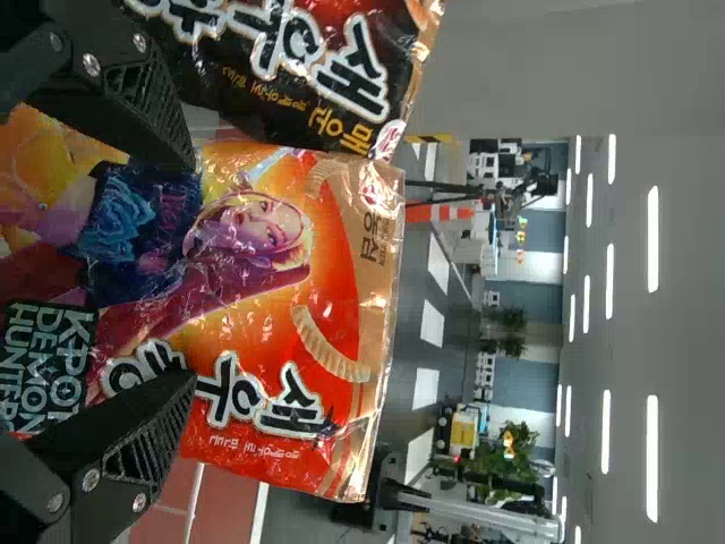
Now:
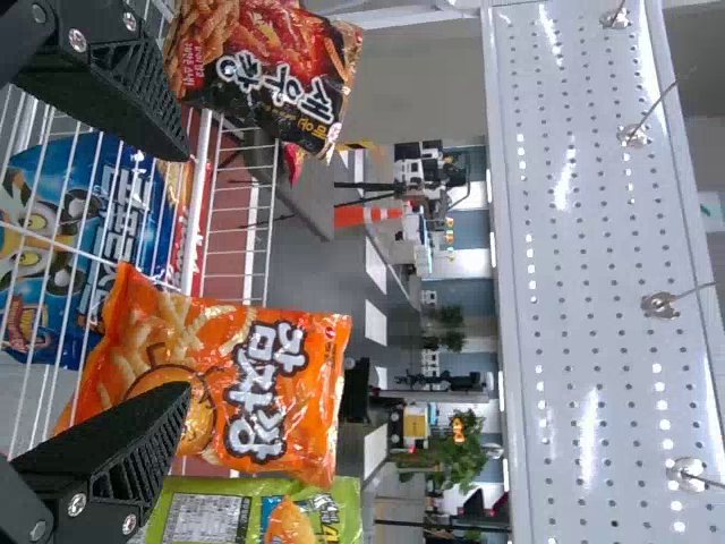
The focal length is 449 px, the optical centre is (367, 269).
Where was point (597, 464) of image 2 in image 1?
out of view
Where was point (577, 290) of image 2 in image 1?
out of view
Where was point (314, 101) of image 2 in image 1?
[348, 70]
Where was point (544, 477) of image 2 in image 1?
out of view
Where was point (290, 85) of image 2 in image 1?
[294, 30]
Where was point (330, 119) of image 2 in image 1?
[381, 113]
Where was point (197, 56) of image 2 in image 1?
out of view
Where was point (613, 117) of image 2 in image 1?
out of view
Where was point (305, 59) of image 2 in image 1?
out of view
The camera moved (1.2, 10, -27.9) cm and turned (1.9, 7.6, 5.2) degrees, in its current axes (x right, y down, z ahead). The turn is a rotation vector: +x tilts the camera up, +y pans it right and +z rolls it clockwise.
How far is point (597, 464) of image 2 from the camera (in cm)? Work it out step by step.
Match in image 1: out of view, so can't triangulate
Depth ~ 38.4 cm
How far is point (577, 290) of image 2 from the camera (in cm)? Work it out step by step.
Match in image 1: out of view, so can't triangulate
Depth ~ 42.2 cm
